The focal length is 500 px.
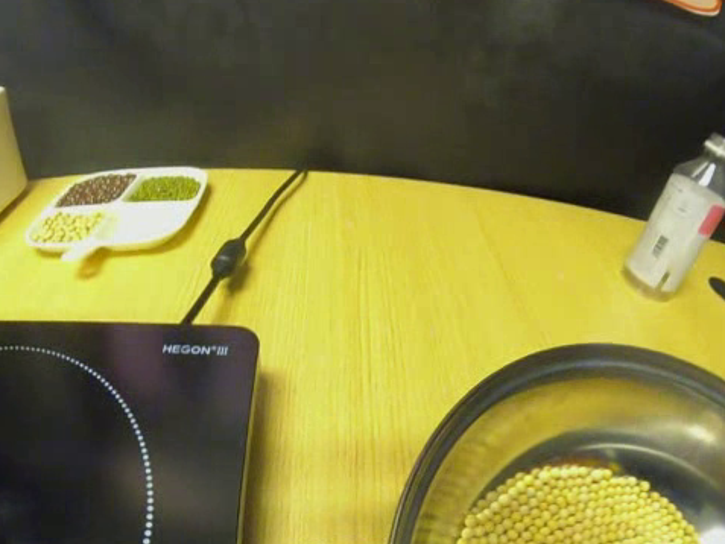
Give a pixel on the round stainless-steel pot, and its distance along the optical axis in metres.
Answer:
(722, 471), 0.184 metres

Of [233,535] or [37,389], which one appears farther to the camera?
[37,389]

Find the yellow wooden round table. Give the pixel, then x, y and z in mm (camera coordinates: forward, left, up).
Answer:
[357,274], at (374, 3, -2)

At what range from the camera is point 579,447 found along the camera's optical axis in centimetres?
21.0

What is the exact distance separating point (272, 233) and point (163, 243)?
93mm

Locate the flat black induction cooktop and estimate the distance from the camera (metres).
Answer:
[23, 502], 0.143 metres

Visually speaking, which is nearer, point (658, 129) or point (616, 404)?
point (616, 404)

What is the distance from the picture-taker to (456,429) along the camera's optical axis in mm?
164

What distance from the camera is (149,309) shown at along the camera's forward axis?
0.315 meters

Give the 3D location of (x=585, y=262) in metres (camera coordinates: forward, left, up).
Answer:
(0.441, -0.215, 0.021)

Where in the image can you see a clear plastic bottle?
[680,213]

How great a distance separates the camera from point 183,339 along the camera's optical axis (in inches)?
9.43

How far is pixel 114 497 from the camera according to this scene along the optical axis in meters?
0.155

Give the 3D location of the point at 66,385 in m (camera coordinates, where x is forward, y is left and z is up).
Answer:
(0.202, 0.147, -0.055)

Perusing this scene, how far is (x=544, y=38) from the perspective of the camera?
16.26 inches

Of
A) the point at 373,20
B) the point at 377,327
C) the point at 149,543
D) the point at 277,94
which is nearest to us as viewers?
the point at 149,543

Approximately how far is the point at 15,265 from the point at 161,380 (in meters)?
0.260

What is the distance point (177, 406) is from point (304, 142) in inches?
15.34

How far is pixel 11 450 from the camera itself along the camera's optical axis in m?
0.163

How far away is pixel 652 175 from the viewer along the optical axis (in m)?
0.509

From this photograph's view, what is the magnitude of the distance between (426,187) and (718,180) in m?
0.301
